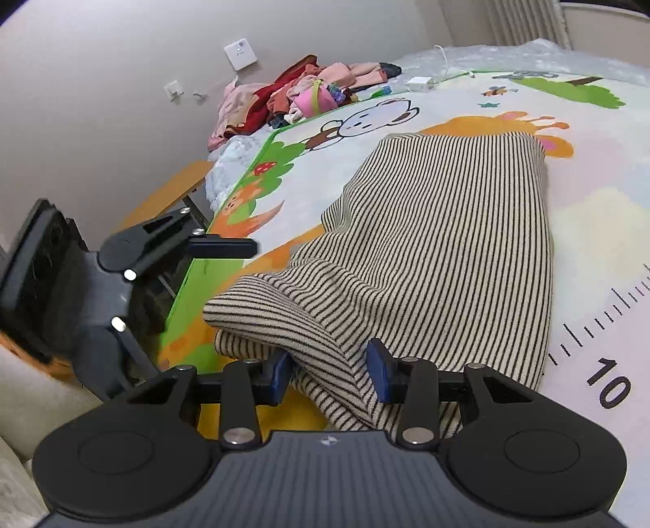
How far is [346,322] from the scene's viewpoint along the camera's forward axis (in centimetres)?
16.7

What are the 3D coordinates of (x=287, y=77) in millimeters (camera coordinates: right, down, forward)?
(-186, -911, 1168)

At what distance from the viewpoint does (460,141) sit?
0.249m

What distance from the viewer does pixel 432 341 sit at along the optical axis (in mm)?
153

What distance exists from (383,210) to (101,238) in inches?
72.98

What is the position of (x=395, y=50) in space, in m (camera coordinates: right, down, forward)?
(0.409, -1.358, 1.423)

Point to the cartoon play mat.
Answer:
(588, 211)

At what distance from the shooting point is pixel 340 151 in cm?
47.0

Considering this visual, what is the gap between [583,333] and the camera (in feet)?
0.407

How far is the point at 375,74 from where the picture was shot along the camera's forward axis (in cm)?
88.2

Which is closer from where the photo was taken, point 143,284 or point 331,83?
point 143,284

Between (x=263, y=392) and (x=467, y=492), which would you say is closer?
(x=467, y=492)

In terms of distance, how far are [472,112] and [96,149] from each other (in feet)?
5.724

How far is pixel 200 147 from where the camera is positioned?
1.418 metres

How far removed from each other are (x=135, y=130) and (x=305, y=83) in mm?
1011

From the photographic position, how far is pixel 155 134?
4.229 ft

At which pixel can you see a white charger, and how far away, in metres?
(420, 84), 0.596 metres

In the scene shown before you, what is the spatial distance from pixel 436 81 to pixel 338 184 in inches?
21.23

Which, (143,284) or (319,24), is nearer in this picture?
(143,284)
